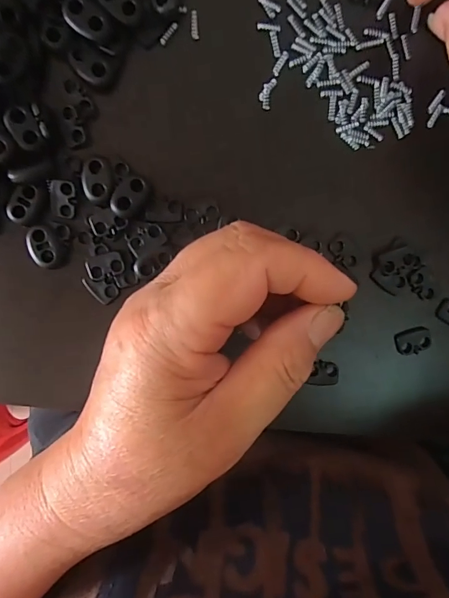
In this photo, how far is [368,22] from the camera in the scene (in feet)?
0.679

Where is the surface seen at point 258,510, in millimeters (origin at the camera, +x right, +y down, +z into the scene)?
(17, 106, 198)

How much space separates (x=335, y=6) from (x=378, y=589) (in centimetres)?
27.5

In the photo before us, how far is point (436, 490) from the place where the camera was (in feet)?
0.807

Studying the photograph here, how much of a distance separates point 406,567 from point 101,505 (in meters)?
0.157

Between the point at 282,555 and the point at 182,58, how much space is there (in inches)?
9.47

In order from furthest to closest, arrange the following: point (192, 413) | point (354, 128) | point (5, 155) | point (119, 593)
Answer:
1. point (354, 128)
2. point (5, 155)
3. point (119, 593)
4. point (192, 413)

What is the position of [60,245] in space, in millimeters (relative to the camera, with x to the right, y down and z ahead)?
(-80, -25, 204)

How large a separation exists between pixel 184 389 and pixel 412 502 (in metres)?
0.184

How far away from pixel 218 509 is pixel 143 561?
0.042 m

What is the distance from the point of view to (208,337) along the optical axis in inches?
4.89

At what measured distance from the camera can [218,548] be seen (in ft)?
0.585

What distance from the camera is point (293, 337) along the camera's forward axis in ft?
0.460

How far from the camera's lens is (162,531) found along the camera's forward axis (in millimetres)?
199

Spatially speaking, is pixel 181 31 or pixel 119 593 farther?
pixel 181 31

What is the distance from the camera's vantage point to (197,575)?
166 mm

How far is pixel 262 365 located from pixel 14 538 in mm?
116

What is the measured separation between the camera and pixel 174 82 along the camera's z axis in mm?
206

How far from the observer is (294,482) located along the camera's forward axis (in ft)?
0.705

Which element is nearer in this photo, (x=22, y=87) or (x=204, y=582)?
(x=204, y=582)

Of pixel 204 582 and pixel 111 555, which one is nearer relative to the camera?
pixel 204 582

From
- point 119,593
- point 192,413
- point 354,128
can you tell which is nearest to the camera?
point 192,413

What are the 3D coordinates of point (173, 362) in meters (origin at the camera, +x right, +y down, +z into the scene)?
(-0.015, 0.019, 0.123)
